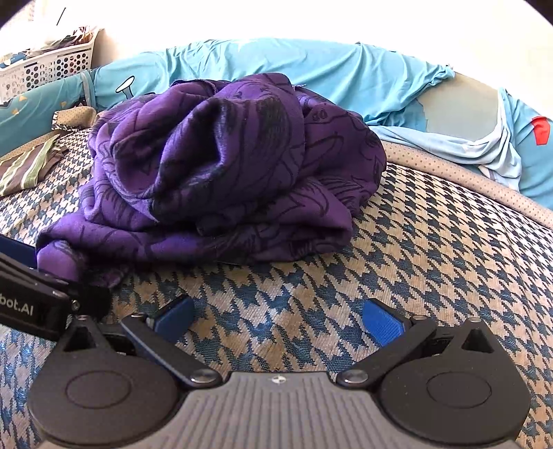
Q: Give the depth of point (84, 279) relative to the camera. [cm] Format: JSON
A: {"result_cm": 13.0}
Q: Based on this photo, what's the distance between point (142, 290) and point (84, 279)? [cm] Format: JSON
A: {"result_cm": 4.2}
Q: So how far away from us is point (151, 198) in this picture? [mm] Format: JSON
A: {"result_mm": 117}
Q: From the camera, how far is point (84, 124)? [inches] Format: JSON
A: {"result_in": 19.3}
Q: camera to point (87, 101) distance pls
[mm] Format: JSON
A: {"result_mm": 497}
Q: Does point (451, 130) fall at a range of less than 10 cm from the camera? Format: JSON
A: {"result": false}
